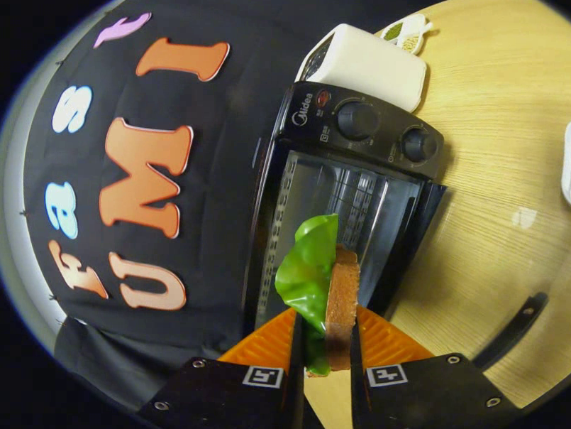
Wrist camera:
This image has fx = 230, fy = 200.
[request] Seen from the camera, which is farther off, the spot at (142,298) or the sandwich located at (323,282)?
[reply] the spot at (142,298)
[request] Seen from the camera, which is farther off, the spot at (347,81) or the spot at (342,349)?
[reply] the spot at (347,81)
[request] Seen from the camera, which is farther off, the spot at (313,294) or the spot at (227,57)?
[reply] the spot at (227,57)
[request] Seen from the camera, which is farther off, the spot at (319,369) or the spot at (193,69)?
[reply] the spot at (193,69)
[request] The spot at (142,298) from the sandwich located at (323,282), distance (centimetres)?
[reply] 94 cm
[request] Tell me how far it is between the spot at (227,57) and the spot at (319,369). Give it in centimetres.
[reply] 76 cm
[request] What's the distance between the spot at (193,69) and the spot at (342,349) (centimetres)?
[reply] 75 cm
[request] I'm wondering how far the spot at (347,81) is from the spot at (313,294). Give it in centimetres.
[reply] 27 cm
